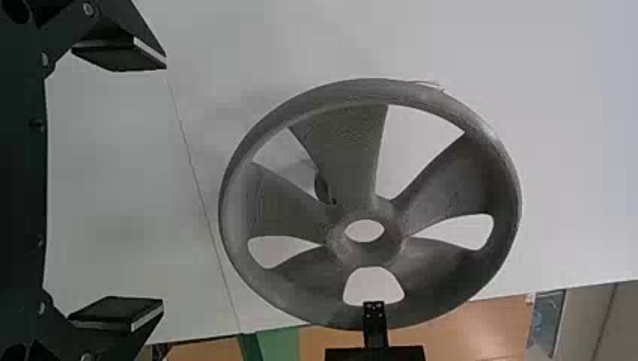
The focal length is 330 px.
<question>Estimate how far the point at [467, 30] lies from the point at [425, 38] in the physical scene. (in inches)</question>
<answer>Close to 2.1 in.</answer>
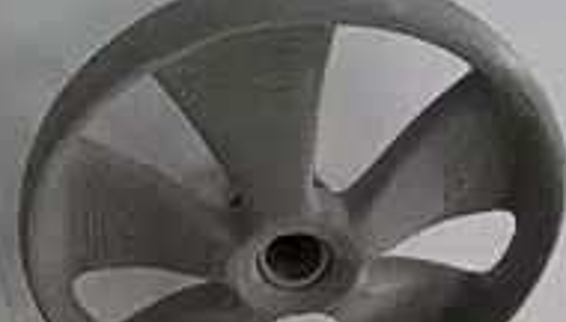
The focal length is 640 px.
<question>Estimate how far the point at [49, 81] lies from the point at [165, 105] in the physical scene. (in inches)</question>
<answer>Close to 2.9 in.</answer>
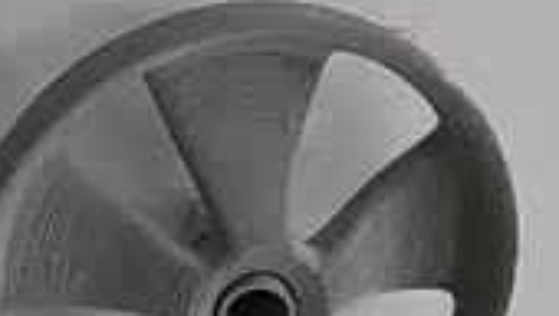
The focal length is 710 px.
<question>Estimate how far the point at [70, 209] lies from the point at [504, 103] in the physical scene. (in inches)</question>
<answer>Close to 10.8 in.</answer>
